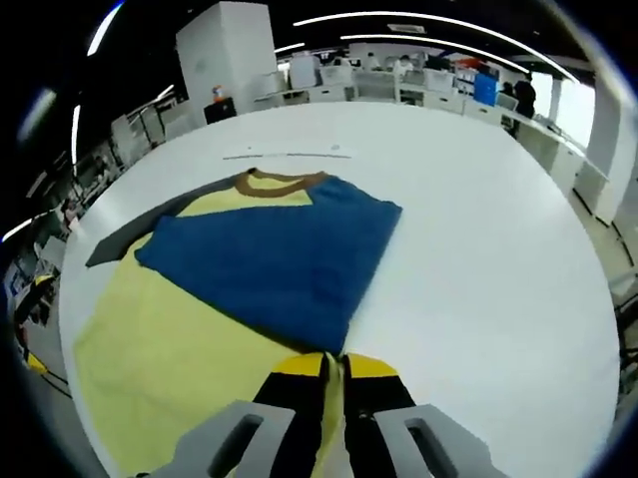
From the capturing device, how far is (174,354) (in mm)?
121

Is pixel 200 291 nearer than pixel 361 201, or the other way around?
pixel 200 291

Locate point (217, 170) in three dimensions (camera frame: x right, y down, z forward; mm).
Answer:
(-203, -140, 373)

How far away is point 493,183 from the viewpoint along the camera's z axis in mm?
226

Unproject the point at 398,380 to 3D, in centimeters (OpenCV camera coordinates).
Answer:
(3.3, 5.9, 6.9)

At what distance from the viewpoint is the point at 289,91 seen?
1958 mm

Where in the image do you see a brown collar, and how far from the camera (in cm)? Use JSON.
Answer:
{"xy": [284, 181], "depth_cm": 26.7}

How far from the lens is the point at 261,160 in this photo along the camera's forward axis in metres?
0.36

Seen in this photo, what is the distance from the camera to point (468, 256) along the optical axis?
0.492ft

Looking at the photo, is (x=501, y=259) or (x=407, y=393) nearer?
(x=407, y=393)

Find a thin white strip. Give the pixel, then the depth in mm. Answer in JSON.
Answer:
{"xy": [289, 154], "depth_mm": 351}

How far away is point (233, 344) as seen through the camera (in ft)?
0.41

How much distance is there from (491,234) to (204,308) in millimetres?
276

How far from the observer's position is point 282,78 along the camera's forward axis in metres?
1.98

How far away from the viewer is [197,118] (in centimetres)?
242.2

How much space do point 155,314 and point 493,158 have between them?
56.7 cm

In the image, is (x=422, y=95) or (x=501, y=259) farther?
(x=422, y=95)

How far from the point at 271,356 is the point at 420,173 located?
27.3cm

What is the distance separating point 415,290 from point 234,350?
13.6 cm
